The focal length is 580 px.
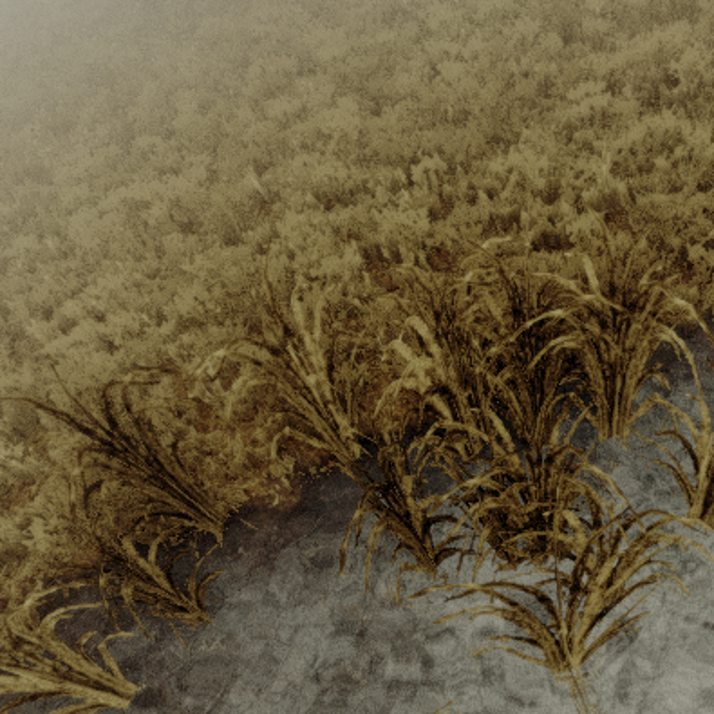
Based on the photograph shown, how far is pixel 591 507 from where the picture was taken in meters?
2.52

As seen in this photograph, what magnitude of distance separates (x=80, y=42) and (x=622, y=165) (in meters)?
18.3

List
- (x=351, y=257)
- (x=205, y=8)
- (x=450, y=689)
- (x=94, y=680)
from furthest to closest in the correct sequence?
(x=205, y=8), (x=351, y=257), (x=94, y=680), (x=450, y=689)

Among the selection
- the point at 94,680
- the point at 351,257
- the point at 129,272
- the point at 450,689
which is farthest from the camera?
the point at 129,272

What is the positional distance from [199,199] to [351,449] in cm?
489

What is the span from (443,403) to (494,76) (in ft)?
18.7

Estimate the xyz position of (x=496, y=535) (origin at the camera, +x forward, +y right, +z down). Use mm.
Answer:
(3315, 811, 1028)

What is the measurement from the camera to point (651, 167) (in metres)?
5.85

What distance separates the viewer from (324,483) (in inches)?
187

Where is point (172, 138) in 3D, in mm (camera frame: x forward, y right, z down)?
(9801, -3050, -3667)

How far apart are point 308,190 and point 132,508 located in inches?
179

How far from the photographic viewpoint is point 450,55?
8536 millimetres

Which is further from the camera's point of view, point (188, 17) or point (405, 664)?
point (188, 17)

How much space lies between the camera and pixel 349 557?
14.0 feet

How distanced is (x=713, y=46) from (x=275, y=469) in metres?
6.78

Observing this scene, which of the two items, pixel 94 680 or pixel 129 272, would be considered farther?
pixel 129 272

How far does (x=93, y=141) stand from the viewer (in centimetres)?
1133

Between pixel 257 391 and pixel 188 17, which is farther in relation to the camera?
pixel 188 17

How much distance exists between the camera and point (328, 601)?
4.13 metres

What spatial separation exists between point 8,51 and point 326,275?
1980cm

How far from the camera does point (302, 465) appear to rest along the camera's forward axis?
491 cm

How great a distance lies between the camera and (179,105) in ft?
32.9

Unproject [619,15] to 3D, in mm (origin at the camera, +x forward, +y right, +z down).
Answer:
(7707, 3665, -4764)
